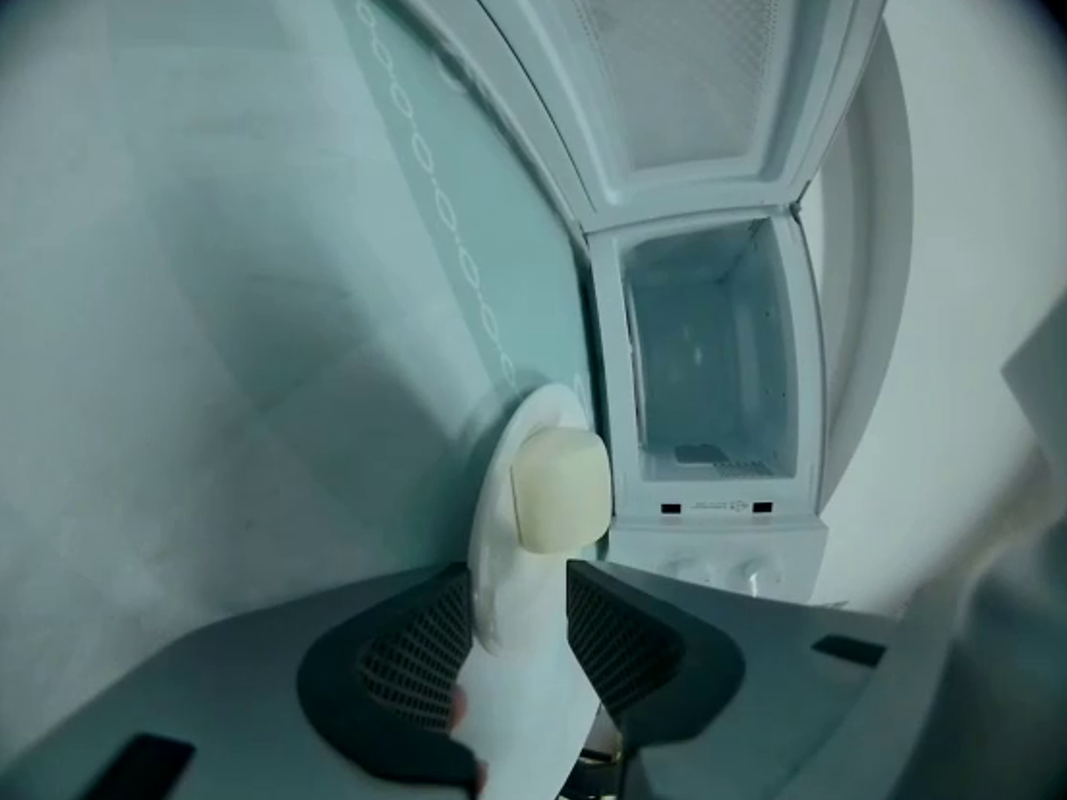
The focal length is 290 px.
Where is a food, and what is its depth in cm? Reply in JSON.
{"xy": [559, 491], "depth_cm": 13.7}
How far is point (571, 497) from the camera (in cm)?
13.9
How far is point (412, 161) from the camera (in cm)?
8.8
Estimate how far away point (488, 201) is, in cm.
14.1
